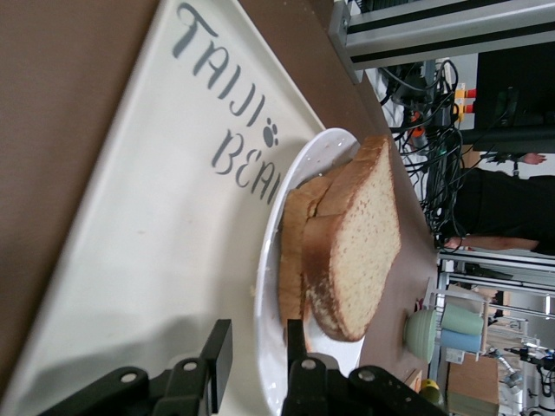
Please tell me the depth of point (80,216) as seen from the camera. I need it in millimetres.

127

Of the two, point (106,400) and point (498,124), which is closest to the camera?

point (106,400)

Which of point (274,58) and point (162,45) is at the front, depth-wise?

point (162,45)

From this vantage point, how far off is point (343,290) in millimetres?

209

